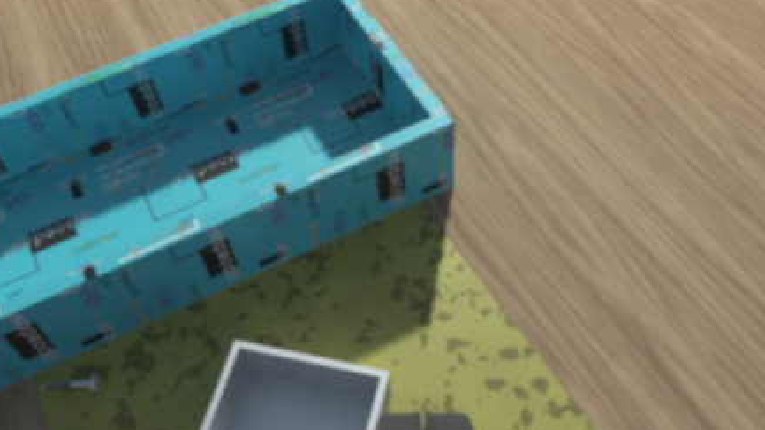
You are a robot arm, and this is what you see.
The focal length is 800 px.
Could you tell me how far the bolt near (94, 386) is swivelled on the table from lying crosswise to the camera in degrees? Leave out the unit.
3
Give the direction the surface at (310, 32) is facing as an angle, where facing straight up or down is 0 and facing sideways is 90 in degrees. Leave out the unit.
90
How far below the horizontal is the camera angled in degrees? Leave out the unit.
54
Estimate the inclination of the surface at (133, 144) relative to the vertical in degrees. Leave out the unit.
90
